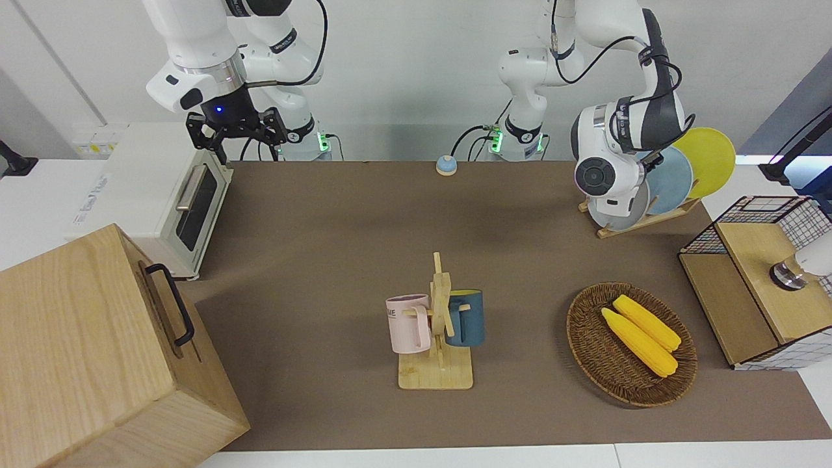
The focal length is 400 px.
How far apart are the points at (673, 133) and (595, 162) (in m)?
0.129
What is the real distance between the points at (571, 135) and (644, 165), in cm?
21.1
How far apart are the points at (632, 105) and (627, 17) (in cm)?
16.7
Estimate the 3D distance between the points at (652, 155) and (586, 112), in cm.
23.6
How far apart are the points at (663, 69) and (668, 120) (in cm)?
9.5
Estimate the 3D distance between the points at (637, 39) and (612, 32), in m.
0.049
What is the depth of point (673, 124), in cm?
66.8
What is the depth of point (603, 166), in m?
0.707
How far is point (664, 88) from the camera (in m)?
0.676
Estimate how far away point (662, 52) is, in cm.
69.5
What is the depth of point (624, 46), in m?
0.751
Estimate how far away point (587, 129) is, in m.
0.745
